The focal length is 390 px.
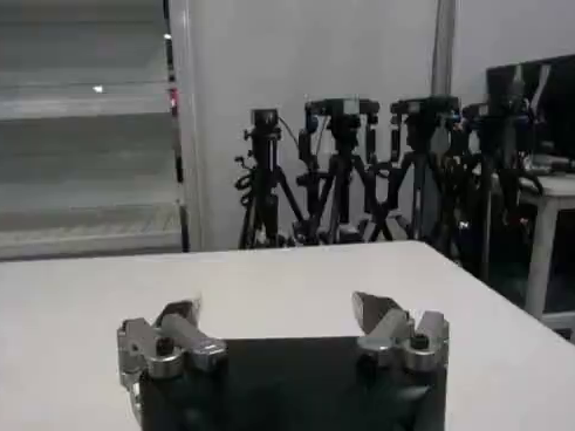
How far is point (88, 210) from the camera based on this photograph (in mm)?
1354

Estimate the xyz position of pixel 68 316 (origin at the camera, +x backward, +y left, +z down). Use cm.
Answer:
(-49.0, 28.7, 13.3)

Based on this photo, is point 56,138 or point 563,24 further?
point 563,24

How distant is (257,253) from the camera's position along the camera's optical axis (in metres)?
0.706

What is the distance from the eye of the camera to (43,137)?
1.316 m

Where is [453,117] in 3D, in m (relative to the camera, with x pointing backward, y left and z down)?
(-1.164, -0.487, -0.286)

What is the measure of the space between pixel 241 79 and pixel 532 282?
129.0cm

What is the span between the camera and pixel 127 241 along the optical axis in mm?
1057

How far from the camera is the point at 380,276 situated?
0.592 meters

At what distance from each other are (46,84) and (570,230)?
77.18 inches

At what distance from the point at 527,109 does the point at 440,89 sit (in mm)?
546

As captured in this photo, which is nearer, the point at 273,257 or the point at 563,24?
the point at 273,257

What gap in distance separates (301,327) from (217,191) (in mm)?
1209

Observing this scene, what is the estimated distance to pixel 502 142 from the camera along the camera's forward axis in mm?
1341

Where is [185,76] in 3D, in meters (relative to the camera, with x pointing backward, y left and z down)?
(-1.372, 0.364, -0.492)

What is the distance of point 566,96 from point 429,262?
3.771 ft

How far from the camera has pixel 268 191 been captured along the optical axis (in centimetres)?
111.7

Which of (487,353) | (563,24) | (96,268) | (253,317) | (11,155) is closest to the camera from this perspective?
(487,353)

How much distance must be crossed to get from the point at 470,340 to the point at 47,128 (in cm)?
143.4

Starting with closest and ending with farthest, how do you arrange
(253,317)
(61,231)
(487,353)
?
(487,353), (253,317), (61,231)

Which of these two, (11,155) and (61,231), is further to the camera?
(11,155)

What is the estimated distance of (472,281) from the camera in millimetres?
564

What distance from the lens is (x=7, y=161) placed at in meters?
1.308
